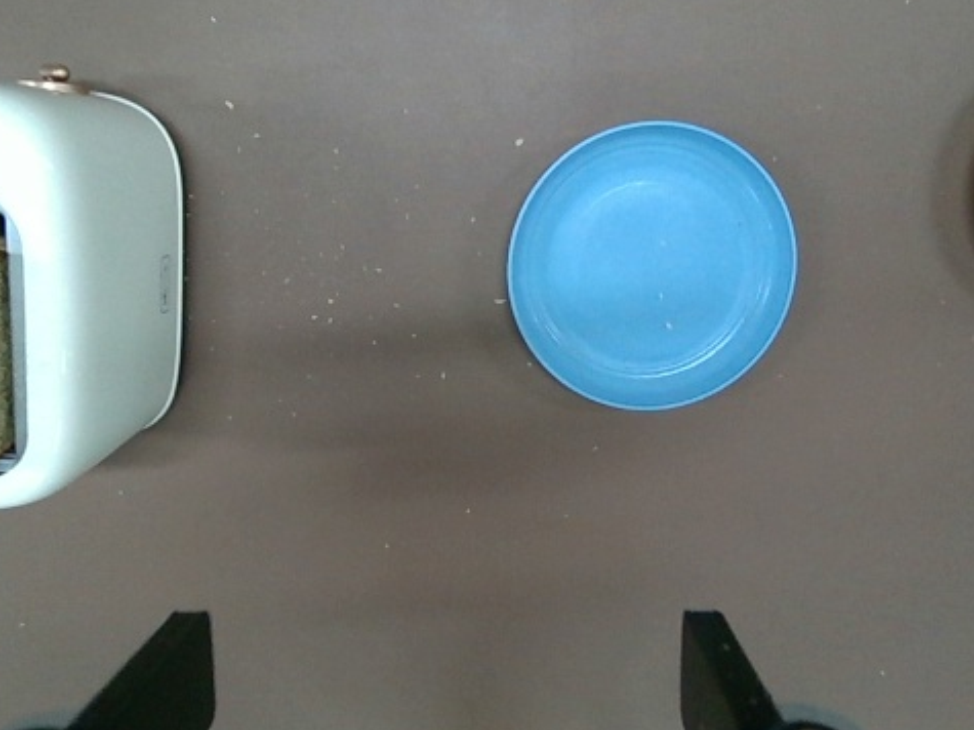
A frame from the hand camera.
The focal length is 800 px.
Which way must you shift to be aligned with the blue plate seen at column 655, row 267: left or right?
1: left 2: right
2

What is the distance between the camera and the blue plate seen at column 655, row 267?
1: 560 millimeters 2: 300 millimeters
1

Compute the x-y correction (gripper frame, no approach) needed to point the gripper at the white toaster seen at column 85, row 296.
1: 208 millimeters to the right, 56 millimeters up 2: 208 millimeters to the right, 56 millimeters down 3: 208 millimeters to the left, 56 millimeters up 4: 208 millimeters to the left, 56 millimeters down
3

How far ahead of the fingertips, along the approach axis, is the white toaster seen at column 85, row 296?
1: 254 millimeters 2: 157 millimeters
1

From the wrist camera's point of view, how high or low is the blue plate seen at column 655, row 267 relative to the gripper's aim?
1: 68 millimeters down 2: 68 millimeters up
2

